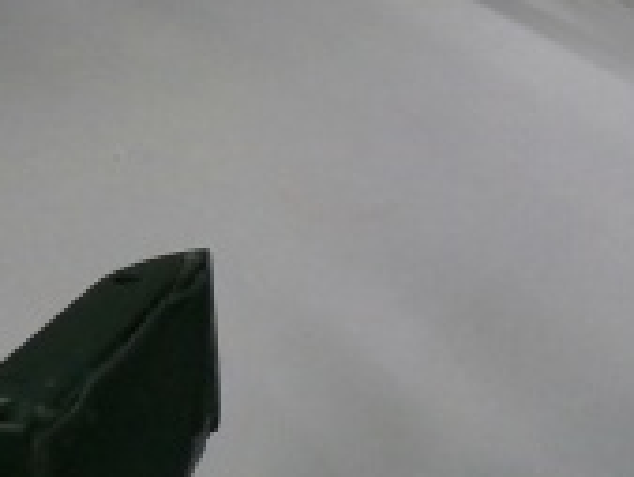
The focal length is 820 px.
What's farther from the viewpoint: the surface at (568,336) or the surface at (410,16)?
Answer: The surface at (410,16)
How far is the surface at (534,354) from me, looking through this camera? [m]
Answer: 0.155 m
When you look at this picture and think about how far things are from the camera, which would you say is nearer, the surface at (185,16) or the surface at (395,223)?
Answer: The surface at (395,223)
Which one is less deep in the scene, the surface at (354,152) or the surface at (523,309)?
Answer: The surface at (523,309)
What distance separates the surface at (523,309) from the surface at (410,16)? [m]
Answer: 0.105 m
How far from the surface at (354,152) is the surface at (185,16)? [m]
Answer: 0.081 m
